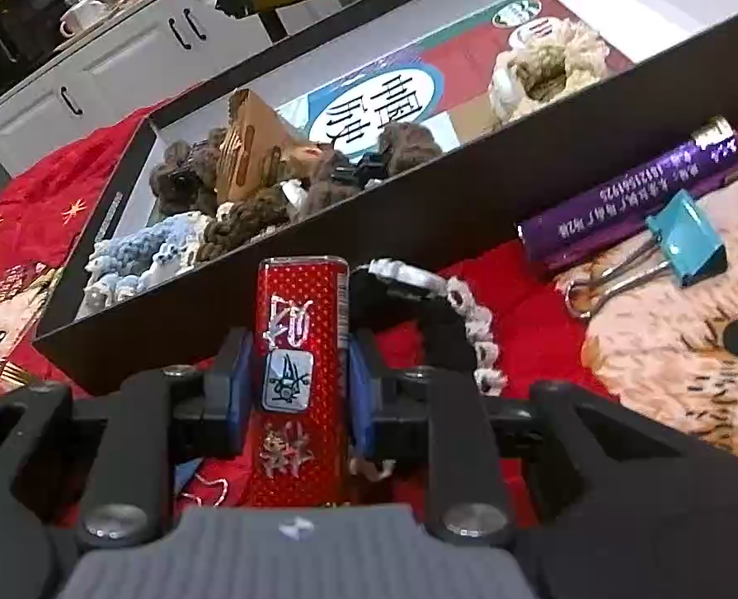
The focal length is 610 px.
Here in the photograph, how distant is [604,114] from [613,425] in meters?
0.126

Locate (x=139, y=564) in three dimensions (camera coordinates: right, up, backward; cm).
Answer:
(-2.1, -2.6, -5.2)

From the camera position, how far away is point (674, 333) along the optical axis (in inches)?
6.05

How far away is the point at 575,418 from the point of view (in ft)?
0.278

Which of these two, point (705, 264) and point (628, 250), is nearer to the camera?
point (705, 264)

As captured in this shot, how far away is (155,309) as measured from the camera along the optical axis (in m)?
0.219

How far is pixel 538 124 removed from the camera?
0.178 metres

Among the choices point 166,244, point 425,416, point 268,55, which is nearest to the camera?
point 425,416

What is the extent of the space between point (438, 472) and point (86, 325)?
0.193m

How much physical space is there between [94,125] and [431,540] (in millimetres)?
2142

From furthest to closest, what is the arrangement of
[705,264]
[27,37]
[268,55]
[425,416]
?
[27,37]
[268,55]
[705,264]
[425,416]

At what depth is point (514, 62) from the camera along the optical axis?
23.7 centimetres

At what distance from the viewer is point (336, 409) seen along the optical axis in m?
0.131

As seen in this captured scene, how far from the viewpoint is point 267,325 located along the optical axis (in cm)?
13.4

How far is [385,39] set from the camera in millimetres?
358

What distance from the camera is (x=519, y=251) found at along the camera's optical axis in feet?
0.671

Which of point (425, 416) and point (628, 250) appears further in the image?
point (628, 250)

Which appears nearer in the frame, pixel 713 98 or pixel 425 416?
pixel 425 416

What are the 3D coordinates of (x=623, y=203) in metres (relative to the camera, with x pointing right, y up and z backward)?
(0.081, 0.028, -0.182)

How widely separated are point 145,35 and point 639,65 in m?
1.869

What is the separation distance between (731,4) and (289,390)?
22.3 centimetres

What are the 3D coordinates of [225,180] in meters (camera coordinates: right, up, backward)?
(-0.069, 0.057, -0.286)

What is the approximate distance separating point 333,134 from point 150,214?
0.407ft
